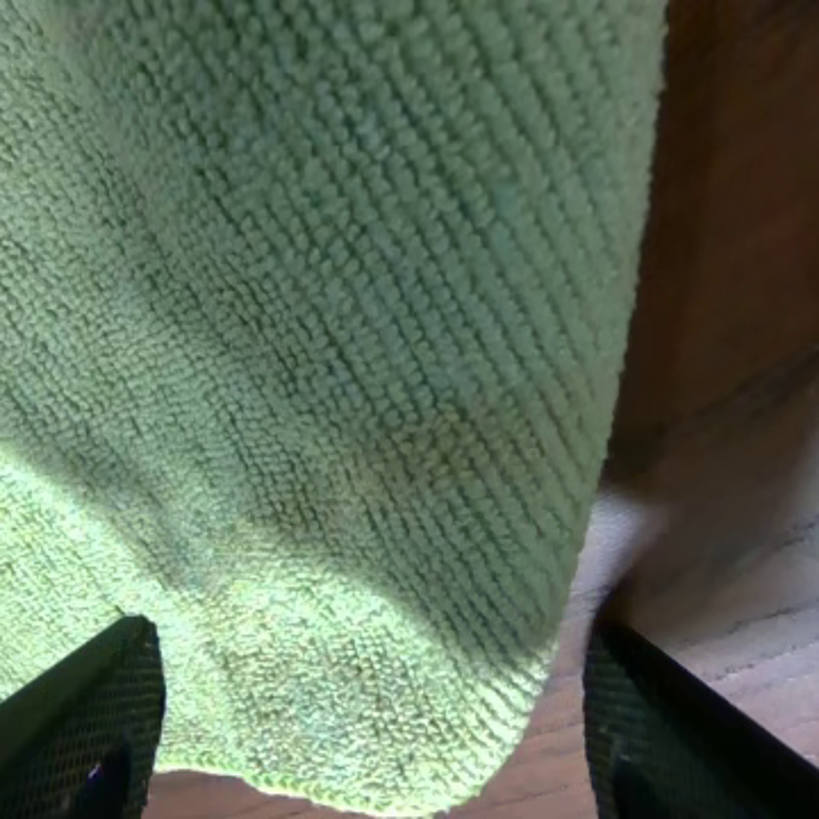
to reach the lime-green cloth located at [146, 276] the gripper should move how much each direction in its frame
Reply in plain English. The TCP reaches the lime-green cloth after a tool-frame translation of 0.9 inches to the left, 2.0 inches up and 0.2 inches forward.
